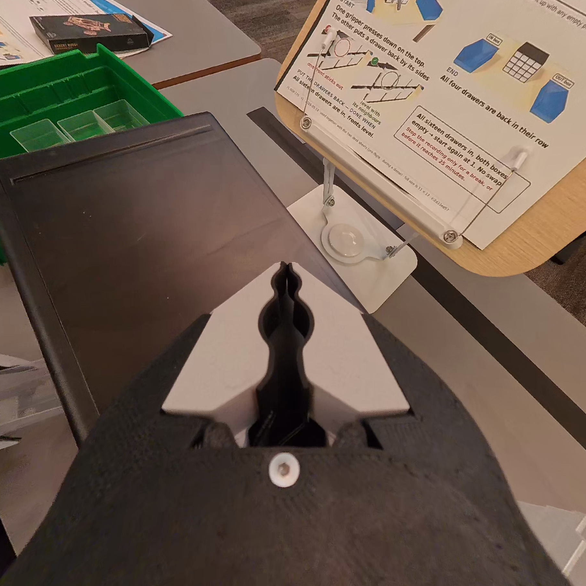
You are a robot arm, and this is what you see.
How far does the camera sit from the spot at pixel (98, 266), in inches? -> Close to 5.5 in.
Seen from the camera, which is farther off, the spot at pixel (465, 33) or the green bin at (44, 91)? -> That would be the green bin at (44, 91).
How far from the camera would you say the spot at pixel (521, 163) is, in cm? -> It's about 22.8 cm away.
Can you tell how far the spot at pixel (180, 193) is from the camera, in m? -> 0.167 m.
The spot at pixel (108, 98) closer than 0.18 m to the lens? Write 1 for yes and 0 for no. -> 0
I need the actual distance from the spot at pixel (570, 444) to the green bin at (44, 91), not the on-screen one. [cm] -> ~91.2 cm
